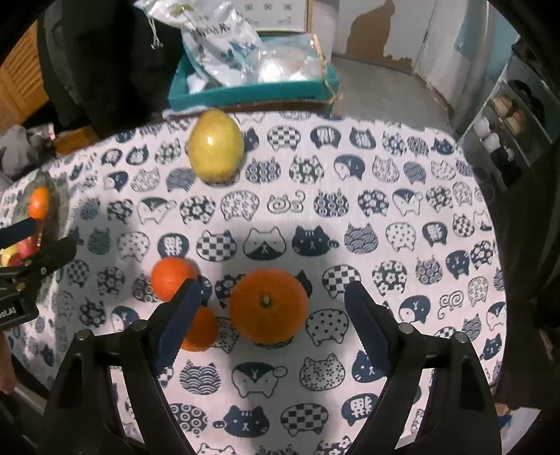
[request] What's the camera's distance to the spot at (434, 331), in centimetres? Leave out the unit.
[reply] 16.6
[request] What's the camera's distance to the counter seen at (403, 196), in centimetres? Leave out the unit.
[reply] 23.3
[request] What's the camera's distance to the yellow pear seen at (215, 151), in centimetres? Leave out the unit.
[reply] 20.0
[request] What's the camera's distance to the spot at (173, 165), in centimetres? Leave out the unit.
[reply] 25.0
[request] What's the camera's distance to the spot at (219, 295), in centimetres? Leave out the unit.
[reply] 19.8
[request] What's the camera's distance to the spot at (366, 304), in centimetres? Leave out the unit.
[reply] 8.8
